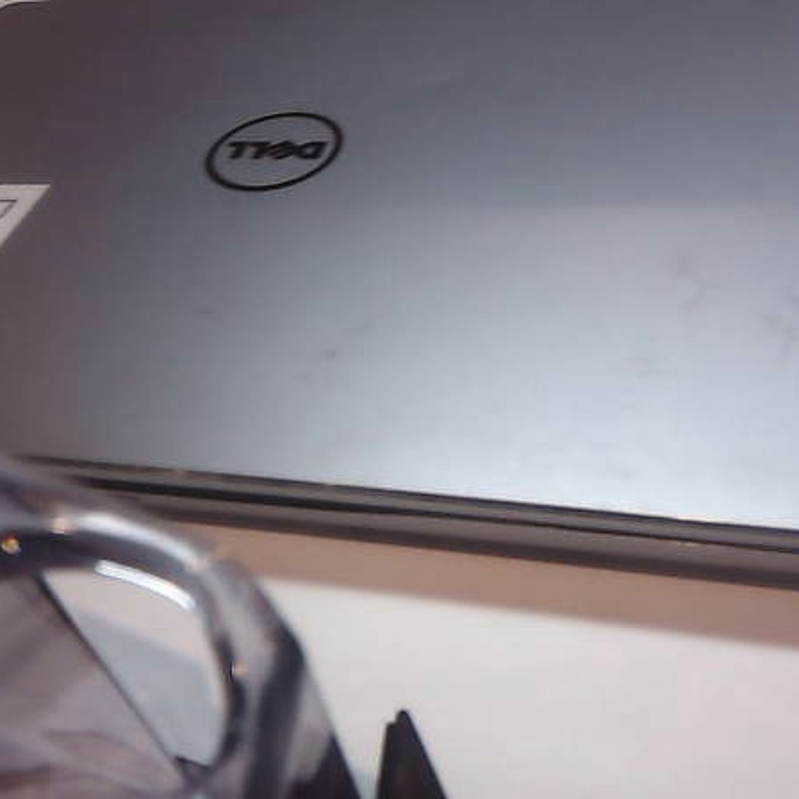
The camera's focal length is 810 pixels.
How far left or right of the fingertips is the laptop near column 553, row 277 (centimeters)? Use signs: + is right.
3.4
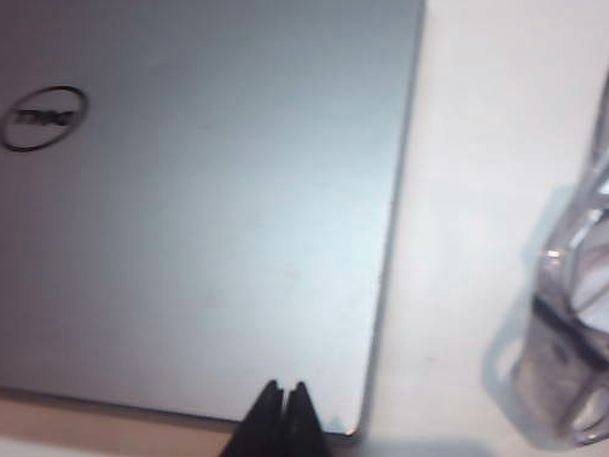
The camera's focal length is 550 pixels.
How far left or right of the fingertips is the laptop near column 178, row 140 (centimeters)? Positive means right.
-6.1
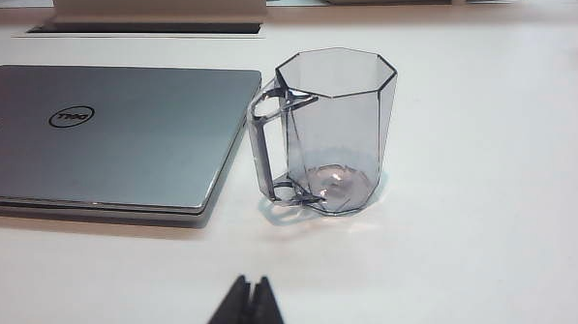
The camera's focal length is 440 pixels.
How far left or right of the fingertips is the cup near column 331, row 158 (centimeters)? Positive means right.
3.0
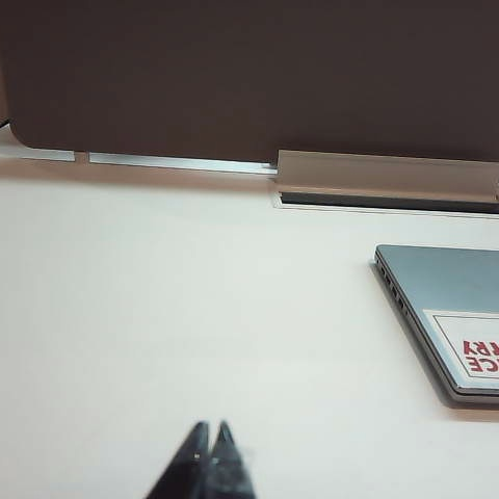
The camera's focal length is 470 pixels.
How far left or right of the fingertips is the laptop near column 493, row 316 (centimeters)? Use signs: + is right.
21.3
